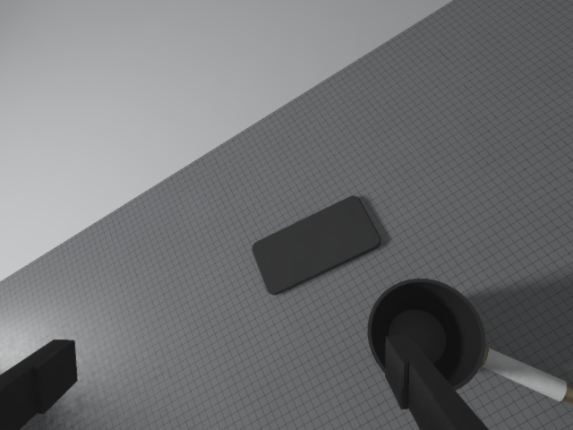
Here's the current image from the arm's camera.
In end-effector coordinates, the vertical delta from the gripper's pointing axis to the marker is 11.9 centimetres down.
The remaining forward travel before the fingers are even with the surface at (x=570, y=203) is 27.3 centimetres.
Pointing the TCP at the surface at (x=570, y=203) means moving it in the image up.
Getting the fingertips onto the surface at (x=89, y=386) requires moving 22.5 centimetres left, 19.9 centimetres down and 32.3 centimetres forward.
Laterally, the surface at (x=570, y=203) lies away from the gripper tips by 31.7 centimetres right.
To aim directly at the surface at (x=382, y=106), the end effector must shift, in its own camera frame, up.
